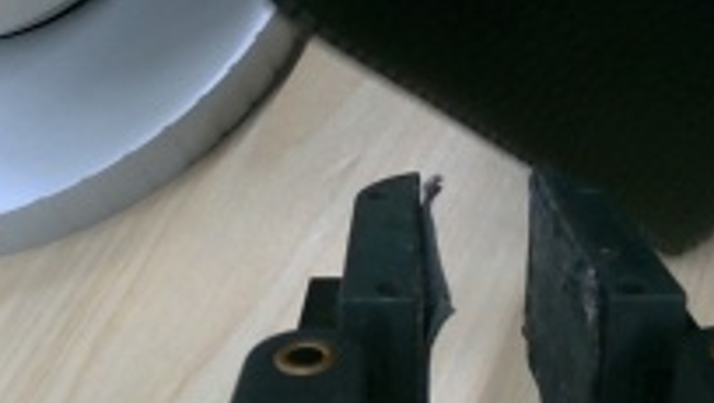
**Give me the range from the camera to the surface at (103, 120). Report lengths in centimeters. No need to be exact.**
Depth: 17 cm.

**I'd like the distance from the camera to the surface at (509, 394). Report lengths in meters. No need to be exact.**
The camera is 0.14 m from the surface at (509, 394).

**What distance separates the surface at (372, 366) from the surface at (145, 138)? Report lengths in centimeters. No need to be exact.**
roughly 11 cm

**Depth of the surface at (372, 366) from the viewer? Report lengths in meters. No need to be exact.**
Estimated at 0.07 m.

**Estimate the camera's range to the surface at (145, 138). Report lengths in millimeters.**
It's 167 mm away.

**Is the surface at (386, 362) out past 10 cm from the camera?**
No

